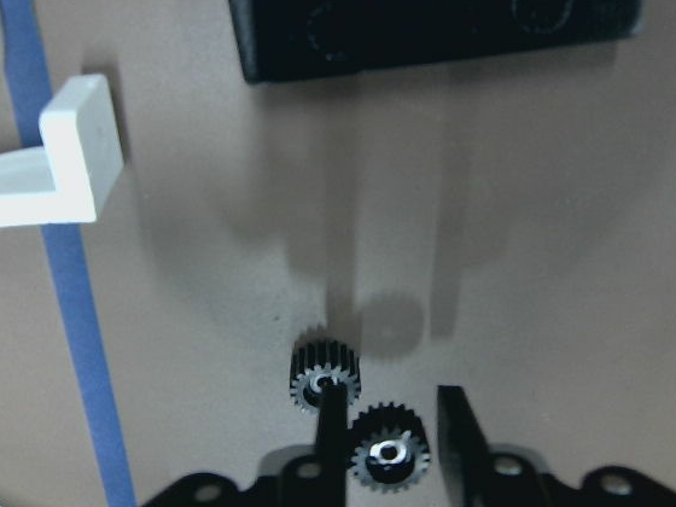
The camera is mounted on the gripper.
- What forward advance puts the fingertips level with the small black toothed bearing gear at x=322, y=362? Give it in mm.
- Around 8 mm.
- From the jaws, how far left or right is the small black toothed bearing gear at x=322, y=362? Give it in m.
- Left: 0.020 m.
